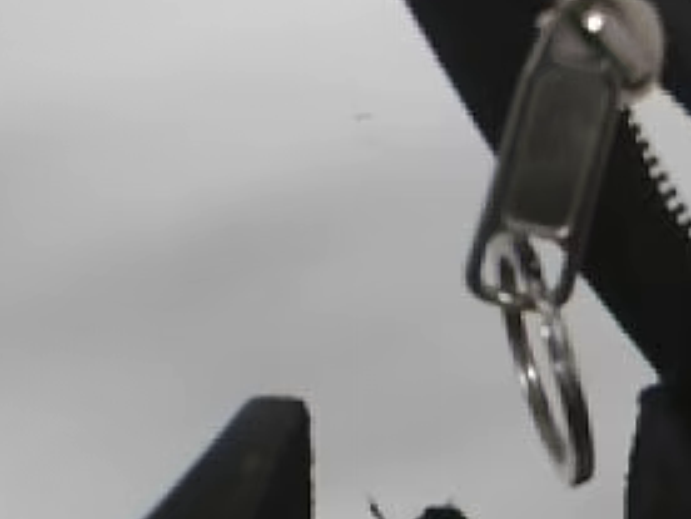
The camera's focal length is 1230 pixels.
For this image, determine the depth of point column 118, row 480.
About 0.330 meters.
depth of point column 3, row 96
About 0.399 meters.
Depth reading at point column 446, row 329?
About 0.335 meters.
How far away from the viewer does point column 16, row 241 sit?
About 0.372 meters.
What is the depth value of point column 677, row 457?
About 0.100 meters.
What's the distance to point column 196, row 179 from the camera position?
About 0.373 meters.
